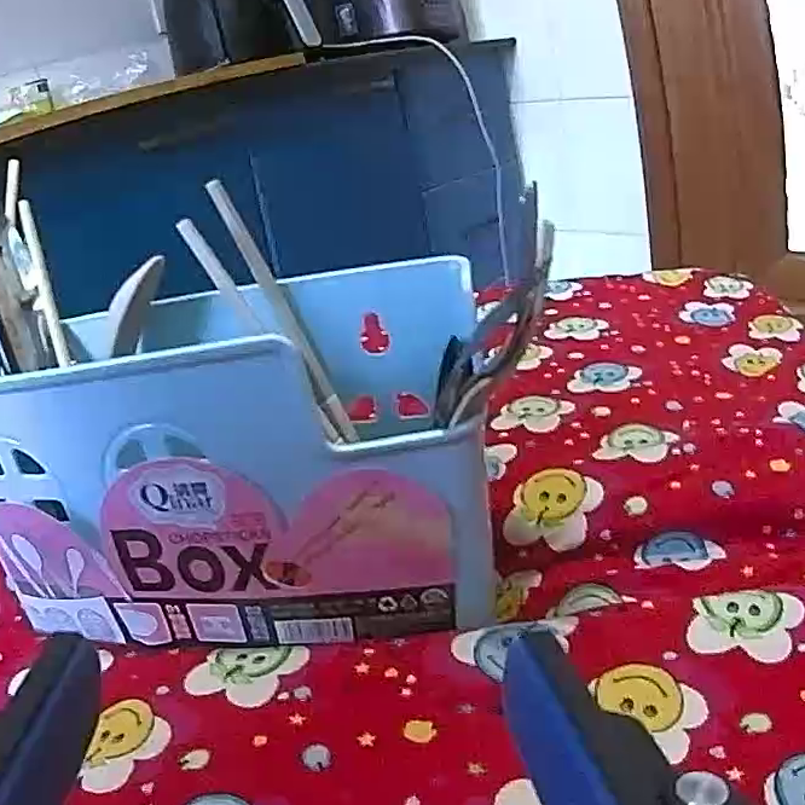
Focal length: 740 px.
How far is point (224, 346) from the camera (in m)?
0.200
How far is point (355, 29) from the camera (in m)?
1.308
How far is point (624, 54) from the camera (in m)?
1.211
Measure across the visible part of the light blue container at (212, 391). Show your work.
Actual size: about 12.4 cm
Opposite edges: (192, 297), (230, 643)
Size in pixels = sqrt((230 - 192)^2 + (643 - 297)^2) = 348 px
